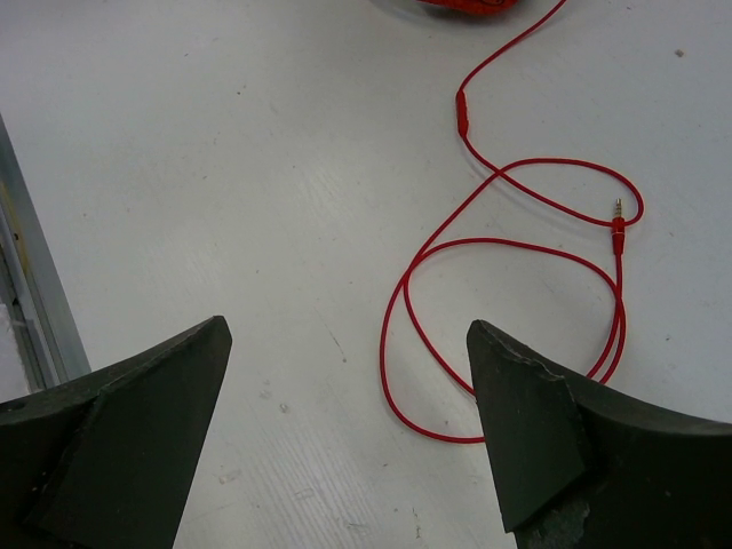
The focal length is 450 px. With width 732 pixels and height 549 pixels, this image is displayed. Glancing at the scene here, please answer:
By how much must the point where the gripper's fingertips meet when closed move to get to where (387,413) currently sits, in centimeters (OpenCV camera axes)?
(1.9, 6.3, 12.2)

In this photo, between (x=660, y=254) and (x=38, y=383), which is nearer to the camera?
(x=660, y=254)

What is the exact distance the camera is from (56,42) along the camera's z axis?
0.429 m

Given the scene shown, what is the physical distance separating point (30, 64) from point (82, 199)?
17.9 centimetres

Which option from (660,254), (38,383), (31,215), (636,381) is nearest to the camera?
(636,381)

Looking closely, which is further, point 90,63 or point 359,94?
point 90,63

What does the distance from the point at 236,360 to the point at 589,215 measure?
0.829 ft

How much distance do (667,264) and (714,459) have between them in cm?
27.4

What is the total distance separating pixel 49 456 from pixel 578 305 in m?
0.276

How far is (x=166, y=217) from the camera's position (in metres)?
0.343

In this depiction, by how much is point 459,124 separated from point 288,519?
0.288 meters

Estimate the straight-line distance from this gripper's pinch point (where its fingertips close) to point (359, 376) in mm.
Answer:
138

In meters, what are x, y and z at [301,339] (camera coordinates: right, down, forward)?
(-0.043, 0.038, 0.295)

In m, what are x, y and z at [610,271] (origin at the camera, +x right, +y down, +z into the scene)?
(0.154, -0.006, 0.280)

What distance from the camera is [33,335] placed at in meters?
0.330

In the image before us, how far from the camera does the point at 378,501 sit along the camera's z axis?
256mm

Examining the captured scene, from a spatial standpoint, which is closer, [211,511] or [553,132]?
[211,511]

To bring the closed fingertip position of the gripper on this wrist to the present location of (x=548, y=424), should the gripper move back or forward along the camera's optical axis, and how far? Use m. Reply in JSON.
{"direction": "back", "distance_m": 0.060}

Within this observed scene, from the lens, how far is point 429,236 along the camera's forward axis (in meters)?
0.306

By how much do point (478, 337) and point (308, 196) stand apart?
0.220 metres

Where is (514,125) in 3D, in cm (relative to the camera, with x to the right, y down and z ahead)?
(10.8, -11.4, 32.5)

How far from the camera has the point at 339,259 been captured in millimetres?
310

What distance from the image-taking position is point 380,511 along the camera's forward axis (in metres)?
0.254

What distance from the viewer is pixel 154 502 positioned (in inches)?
3.90

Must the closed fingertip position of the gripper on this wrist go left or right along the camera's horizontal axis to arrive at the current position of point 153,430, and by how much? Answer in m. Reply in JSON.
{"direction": "left", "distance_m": 0.040}

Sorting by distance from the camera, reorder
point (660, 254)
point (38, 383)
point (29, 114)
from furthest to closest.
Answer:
1. point (29, 114)
2. point (38, 383)
3. point (660, 254)

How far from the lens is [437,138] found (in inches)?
13.02
